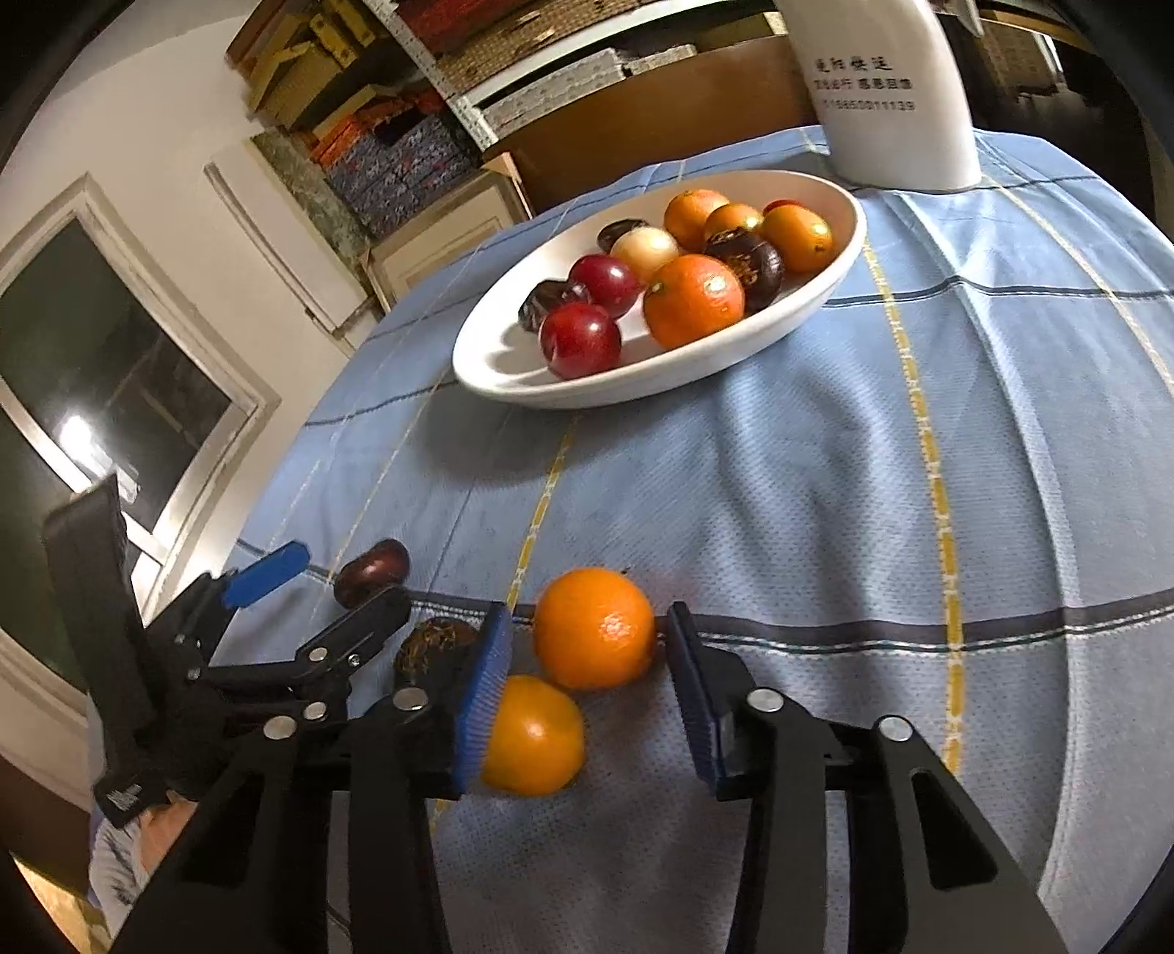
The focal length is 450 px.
Query: Which direction, right or left, is a sideways-moving arm going if it passes over the wrinkled dark fruit located at (385, 564) before the red fruit located at (580, 336)?
Result: right
Query: Where would the wrinkled dark fruit located at (385, 564) land, top or bottom, once the image is given a quarter-turn counterclockwise?
Result: bottom
